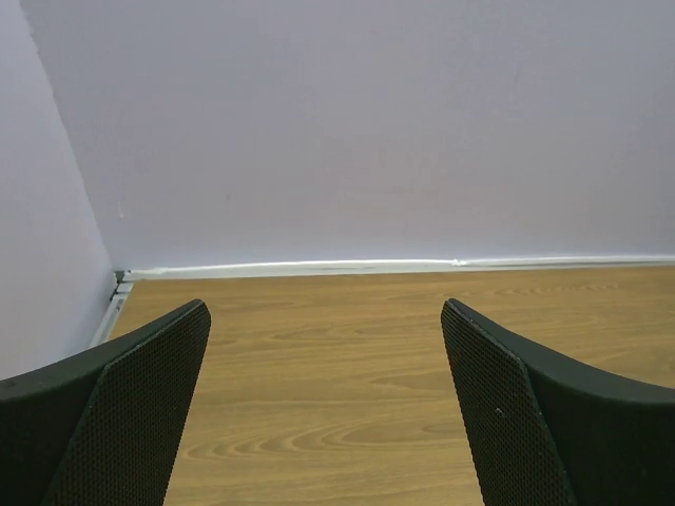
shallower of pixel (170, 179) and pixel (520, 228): pixel (170, 179)
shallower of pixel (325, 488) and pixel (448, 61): pixel (325, 488)
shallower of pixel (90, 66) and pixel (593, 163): pixel (90, 66)
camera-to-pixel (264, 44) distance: 21.3 inches
